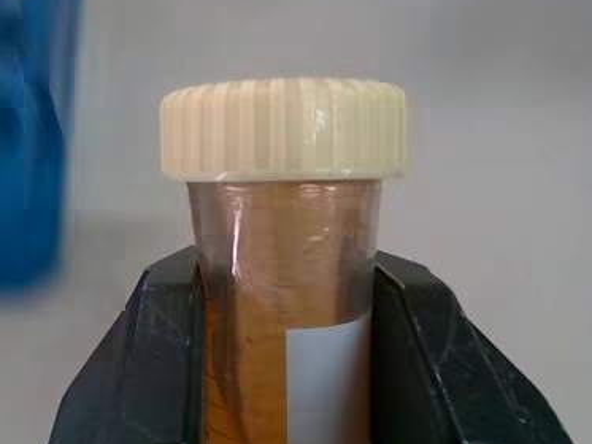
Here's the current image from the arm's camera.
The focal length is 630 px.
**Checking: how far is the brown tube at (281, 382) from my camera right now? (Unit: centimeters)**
Around 7.8 cm.

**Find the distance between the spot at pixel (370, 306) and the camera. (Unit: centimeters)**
Around 8.3 cm.

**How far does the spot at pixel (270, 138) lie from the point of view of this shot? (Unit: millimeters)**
Around 74 mm.

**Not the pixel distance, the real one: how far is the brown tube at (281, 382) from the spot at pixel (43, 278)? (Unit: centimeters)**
Around 14.0 cm.

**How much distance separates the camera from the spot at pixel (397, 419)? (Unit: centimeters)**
Around 7.4 cm.

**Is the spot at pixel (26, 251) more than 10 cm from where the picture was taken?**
Yes.

